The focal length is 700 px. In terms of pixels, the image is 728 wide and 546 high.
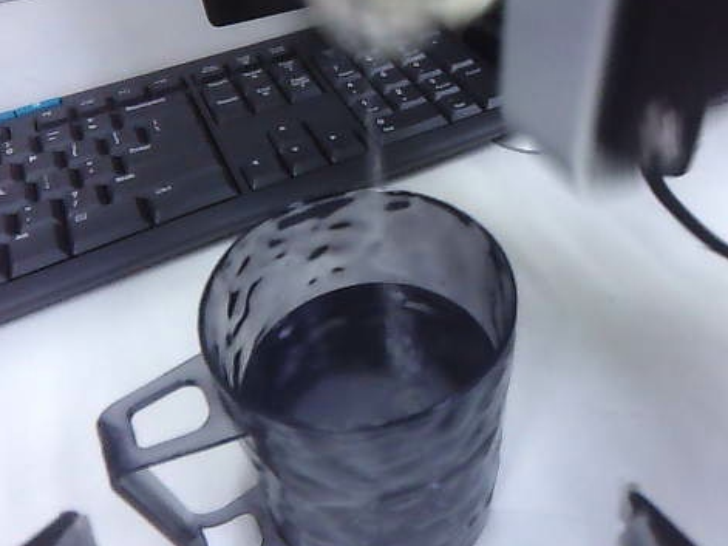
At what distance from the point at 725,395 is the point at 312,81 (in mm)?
247

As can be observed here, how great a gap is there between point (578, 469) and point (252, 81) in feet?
0.83

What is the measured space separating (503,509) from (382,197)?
11.2cm

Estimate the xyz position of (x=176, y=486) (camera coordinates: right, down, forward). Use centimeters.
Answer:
(-6.3, 7.2, 24.9)

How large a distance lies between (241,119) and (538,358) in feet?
0.61

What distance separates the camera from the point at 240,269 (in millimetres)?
190

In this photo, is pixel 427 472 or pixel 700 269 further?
pixel 700 269

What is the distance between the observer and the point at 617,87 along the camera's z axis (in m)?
0.11

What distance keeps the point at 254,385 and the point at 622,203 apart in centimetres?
20.4

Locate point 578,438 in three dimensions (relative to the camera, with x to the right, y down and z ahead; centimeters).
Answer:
(7.6, 5.8, 24.5)

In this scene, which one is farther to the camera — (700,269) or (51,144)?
(51,144)

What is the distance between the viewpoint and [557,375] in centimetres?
26.3

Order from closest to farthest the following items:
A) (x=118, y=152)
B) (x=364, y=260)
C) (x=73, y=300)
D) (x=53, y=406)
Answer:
(x=364, y=260)
(x=53, y=406)
(x=73, y=300)
(x=118, y=152)

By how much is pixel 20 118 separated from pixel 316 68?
0.15 metres

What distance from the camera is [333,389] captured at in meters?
0.22

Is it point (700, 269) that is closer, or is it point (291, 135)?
point (700, 269)

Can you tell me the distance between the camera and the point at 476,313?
20.3 centimetres

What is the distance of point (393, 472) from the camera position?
0.528 feet

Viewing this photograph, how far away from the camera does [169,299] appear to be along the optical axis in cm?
30.9

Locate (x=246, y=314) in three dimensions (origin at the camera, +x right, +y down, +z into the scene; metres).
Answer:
(-0.032, 0.011, 0.198)

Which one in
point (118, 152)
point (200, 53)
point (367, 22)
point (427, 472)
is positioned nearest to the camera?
point (367, 22)

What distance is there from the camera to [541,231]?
31.6cm

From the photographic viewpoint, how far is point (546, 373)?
264 mm
